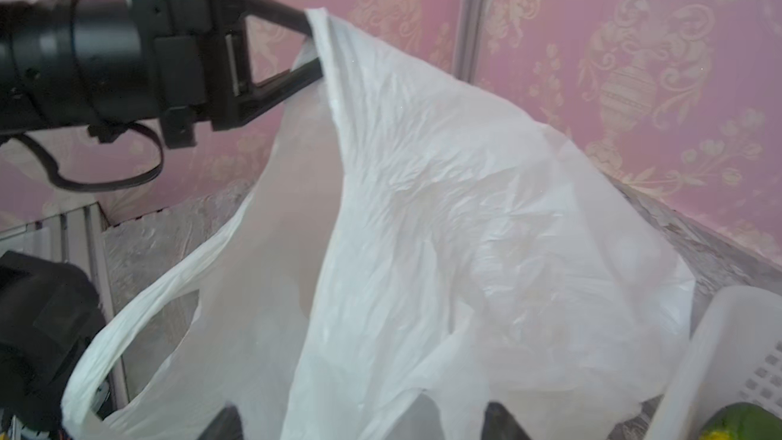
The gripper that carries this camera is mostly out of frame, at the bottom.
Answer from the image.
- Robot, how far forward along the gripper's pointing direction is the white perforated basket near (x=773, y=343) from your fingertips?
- 0.180 m
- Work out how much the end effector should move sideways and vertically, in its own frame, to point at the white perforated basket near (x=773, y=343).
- 0.348 m to the right; 0.164 m down
